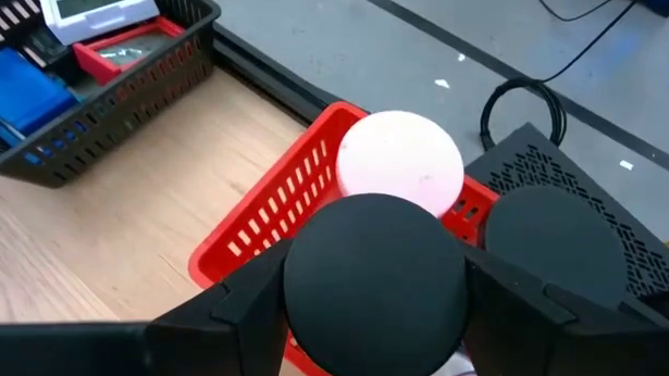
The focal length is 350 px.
> Which is at a greater distance from the camera, the pink-capped roll at x=400, y=158 or the red basket at x=270, y=223?
[A] the red basket [B] the pink-capped roll
[A]
> Could you work out the distance between the red basket at x=270, y=223 and the pink-capped roll at x=400, y=158?
[A] 0.08 m [B] 0.06 m
[A]
> So how far away from us is the point at x=139, y=201 in this picture?
[A] 0.22 m [B] 0.11 m [C] 0.02 m [D] 0.05 m
[A]
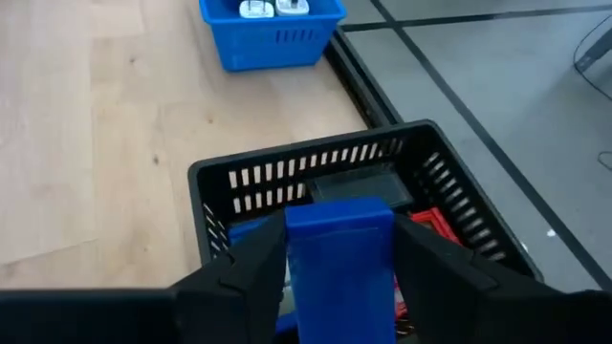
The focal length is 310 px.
> Which is at a greater distance from the camera, the flat blue rectangle at x=339, y=250 or the black tray at x=316, y=172?
[A] the black tray [B] the flat blue rectangle
[A]
> Could you work out the distance between the flat blue rectangle at x=339, y=250 and the black tray at x=316, y=172?
[A] 0.19 m [B] 0.02 m [C] 0.09 m [D] 0.04 m
[C]
> So how far away from us is the point at x=253, y=27 in this picture?
[A] 0.24 m [B] 0.40 m [C] 0.14 m [D] 0.69 m
[A]
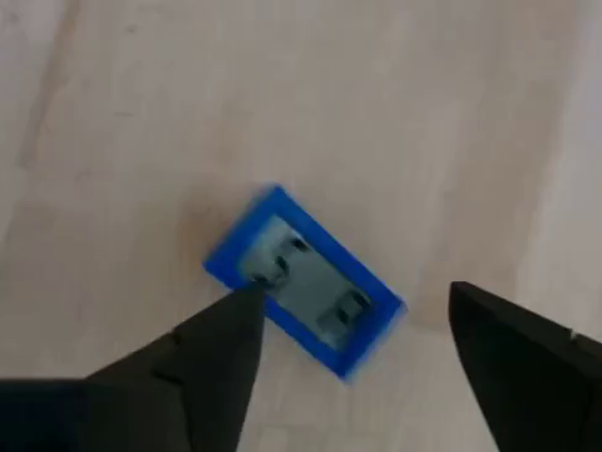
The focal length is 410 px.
> Which is at a greater distance from the camera, the point at x=225, y=404 or the flat blue rectangle at x=304, y=281?
[A] the flat blue rectangle at x=304, y=281 [B] the point at x=225, y=404
[A]
> Could you work out the distance between the flat blue rectangle at x=304, y=281 and the point at x=390, y=286?
[A] 0.02 m [B] 0.04 m
[B]
> So how far away from us is the point at x=482, y=131 in this picture?
[A] 0.07 m [B] 0.17 m [C] 0.25 m [D] 0.11 m
[B]
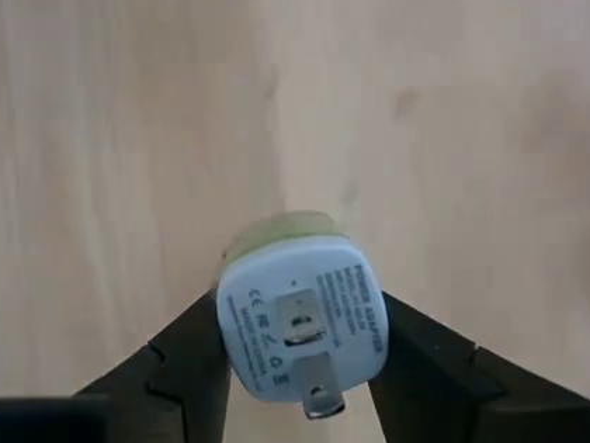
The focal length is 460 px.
> Which is at a greater distance from the camera, the point at x=25, y=388 or the small green charger plug at x=301, y=311?
[A] the small green charger plug at x=301, y=311 [B] the point at x=25, y=388
[B]
> Could you work out the distance between the point at x=173, y=87 and the small green charger plug at x=301, y=311?
[A] 0.06 m [B] 0.11 m
[B]
> So how far away from us is the point at x=173, y=87 in this picture?
[A] 0.16 m [B] 0.05 m [C] 0.09 m
[A]
